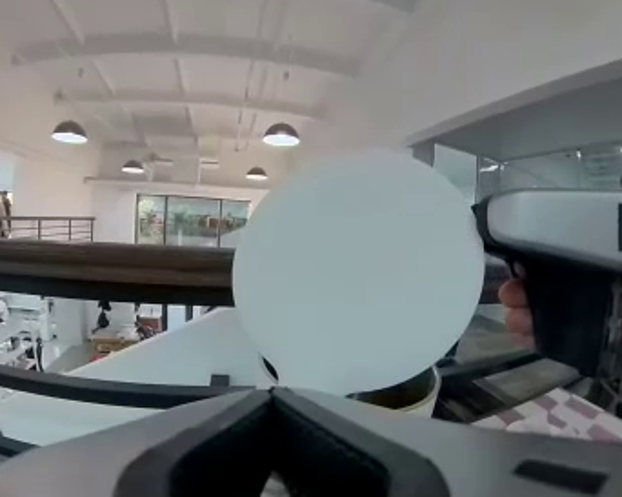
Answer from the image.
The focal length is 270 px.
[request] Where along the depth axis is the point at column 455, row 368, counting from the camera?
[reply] Roughly 54.4 centimeters from the viewpoint.
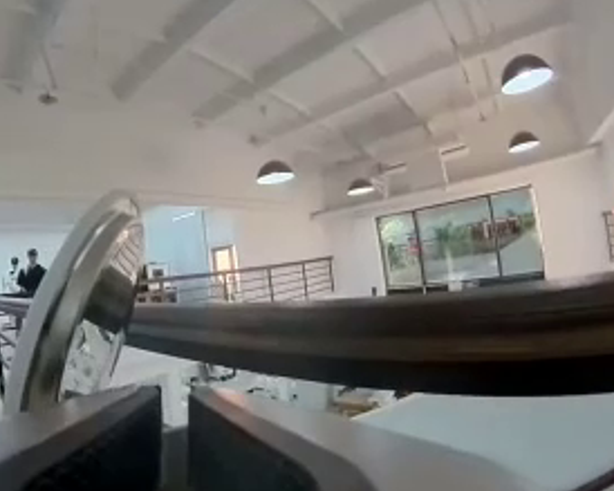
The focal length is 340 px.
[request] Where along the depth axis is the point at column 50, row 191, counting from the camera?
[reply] Roughly 323.5 centimeters from the viewpoint.
